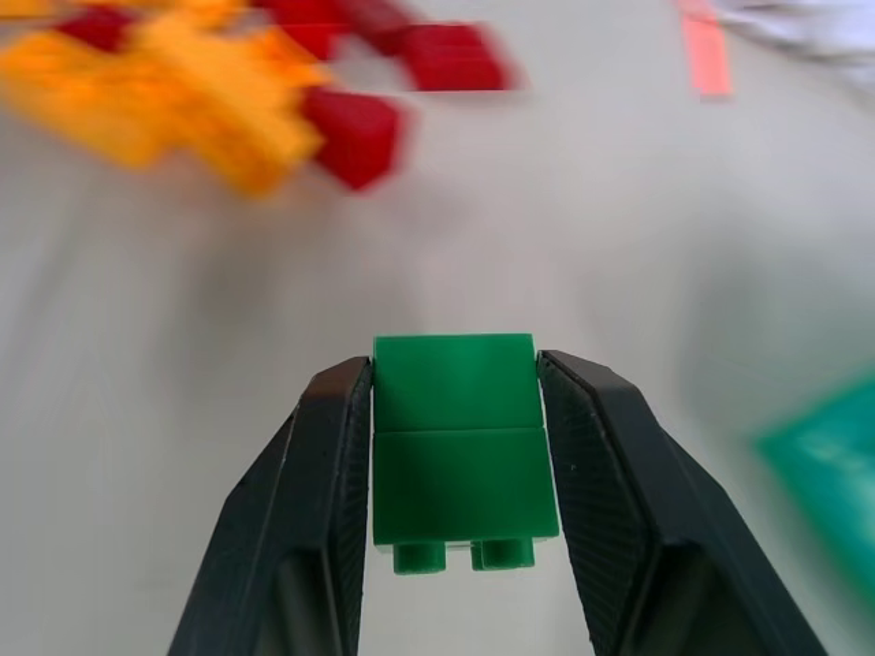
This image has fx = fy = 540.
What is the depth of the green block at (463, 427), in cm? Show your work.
Actual size ≈ 3.7 cm
Endpoints: (460, 335), (467, 541)
Apparent size = √((467 − 460)² + (541 − 335)²) = 206 px
Distance = focal length × actual size / apparent size = 540 × 3.7 / 206 = 9.7 cm
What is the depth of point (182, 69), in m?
0.18
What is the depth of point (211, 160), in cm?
20.6
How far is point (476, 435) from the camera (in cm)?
9.5
